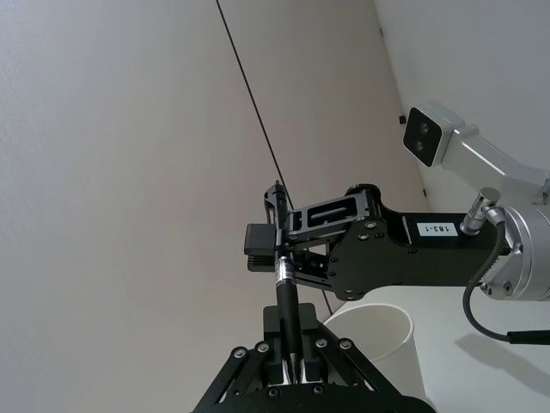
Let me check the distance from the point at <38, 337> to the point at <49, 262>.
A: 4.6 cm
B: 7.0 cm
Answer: B
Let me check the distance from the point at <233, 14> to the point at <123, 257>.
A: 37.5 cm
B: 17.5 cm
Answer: A
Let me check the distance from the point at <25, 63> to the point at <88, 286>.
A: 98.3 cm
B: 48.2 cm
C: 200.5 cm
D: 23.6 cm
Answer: D
